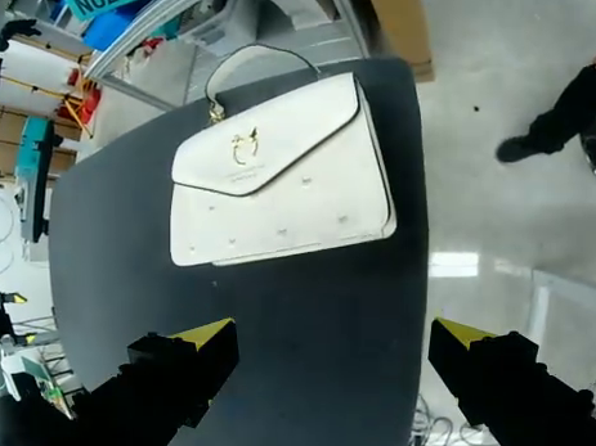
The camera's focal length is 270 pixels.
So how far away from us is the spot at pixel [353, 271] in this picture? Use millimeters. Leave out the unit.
230
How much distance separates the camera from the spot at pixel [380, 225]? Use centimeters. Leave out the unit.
16.2
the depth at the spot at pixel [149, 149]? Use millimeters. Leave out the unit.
376
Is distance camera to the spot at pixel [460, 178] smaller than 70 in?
yes
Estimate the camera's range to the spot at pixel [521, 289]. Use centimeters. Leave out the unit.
70.1
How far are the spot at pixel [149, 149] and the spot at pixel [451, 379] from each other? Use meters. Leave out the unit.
0.453
